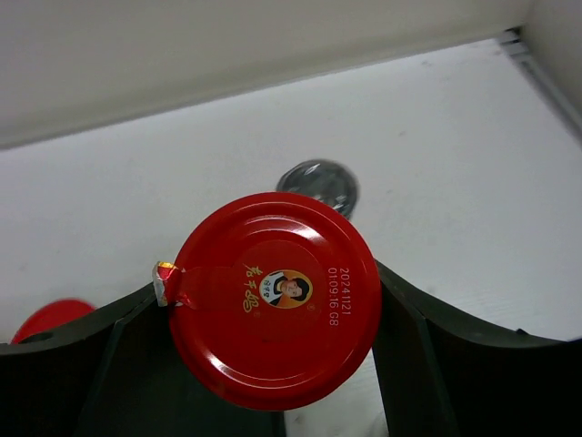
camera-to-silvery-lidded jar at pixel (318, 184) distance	27 centimetres.
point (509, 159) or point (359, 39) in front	Point (509, 159).
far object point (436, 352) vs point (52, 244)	Point (52, 244).
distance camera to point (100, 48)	46 centimetres.
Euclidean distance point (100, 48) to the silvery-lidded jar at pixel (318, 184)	38 centimetres.
